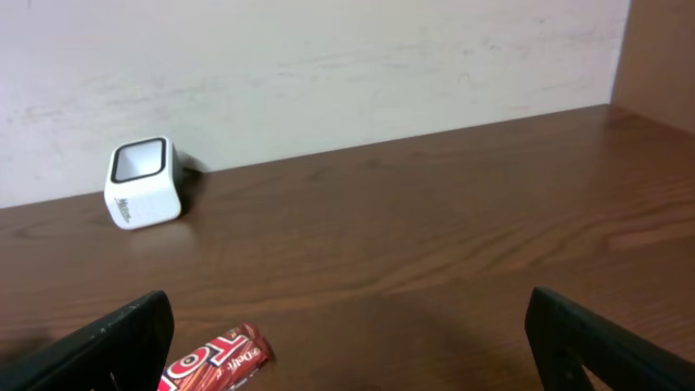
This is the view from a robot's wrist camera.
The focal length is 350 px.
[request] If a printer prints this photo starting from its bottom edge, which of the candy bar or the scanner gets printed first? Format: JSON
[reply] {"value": "the candy bar"}
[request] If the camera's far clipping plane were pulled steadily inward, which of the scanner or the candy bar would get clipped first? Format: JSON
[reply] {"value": "the scanner"}
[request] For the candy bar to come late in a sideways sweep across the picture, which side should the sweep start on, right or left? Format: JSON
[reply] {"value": "right"}
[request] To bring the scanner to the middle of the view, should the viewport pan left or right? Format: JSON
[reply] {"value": "left"}
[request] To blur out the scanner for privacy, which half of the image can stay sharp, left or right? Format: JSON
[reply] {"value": "right"}
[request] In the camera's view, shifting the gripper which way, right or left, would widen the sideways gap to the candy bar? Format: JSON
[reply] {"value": "right"}
